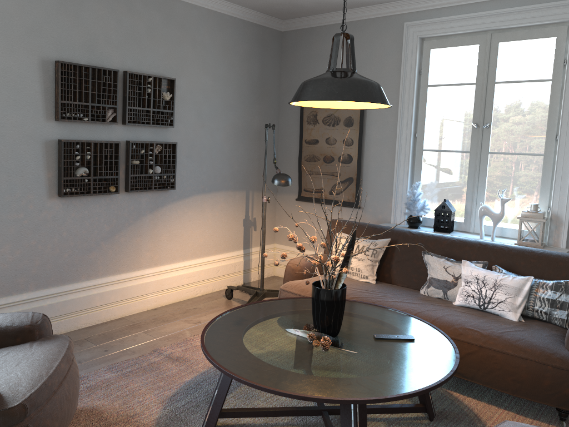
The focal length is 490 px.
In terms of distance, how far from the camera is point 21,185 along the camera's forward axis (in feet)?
11.1

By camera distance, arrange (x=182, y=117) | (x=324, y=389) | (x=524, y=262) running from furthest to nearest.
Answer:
(x=182, y=117) > (x=524, y=262) > (x=324, y=389)

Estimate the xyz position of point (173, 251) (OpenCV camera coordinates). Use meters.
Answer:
(-1.00, 0.37, 4.46)

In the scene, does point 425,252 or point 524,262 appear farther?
point 425,252

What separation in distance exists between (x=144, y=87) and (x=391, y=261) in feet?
7.96

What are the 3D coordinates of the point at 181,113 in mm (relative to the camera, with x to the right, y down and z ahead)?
(-910, -857, 4351)

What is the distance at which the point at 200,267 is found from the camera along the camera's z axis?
4.70 metres

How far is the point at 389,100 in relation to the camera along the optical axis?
4.51 meters

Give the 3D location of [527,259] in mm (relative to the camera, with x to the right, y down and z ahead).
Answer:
(1625, 329, 3302)

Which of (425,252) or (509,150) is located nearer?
(425,252)

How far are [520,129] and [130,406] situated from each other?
340cm

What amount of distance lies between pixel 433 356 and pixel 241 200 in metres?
3.04

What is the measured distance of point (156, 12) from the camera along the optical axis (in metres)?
4.05

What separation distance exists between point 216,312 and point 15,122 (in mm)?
2144

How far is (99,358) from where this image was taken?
3.29 meters

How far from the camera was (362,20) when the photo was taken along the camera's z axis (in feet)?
15.2

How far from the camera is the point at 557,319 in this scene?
9.87 ft

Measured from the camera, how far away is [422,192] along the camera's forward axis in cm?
426

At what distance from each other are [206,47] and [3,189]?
7.03 feet

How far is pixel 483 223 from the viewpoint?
3924 millimetres

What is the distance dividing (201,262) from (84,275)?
116 centimetres

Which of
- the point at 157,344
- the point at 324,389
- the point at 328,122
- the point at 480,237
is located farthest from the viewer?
the point at 328,122

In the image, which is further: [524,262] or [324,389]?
[524,262]
